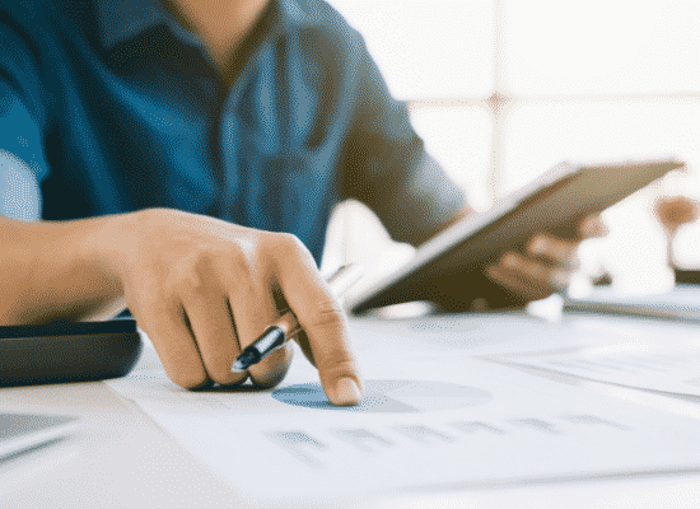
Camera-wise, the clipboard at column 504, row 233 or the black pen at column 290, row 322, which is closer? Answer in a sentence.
The black pen is closest.
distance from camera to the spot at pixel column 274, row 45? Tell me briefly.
114.9 cm or so.
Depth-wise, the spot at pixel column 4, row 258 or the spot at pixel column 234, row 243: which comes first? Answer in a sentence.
The spot at pixel column 234, row 243 is in front.
